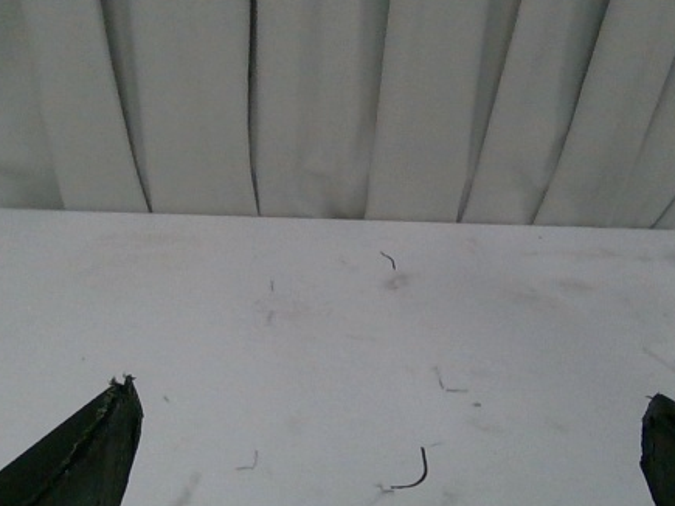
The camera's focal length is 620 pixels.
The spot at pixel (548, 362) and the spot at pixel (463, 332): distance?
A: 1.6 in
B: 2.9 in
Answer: B: 2.9 in
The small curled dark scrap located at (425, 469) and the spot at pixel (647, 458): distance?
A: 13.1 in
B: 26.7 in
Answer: A: 13.1 in
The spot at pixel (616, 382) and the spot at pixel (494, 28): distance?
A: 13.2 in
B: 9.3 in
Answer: A: 13.2 in
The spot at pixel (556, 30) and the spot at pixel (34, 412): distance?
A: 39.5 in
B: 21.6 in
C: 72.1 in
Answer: B: 21.6 in
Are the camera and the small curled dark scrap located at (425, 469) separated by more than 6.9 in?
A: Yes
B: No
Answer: A: Yes
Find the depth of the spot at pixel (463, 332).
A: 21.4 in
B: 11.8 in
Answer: A: 21.4 in
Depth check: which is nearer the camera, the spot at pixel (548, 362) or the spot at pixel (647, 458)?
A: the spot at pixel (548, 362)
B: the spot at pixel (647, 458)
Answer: B: the spot at pixel (647, 458)
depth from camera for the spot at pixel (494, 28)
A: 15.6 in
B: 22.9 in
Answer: B: 22.9 in
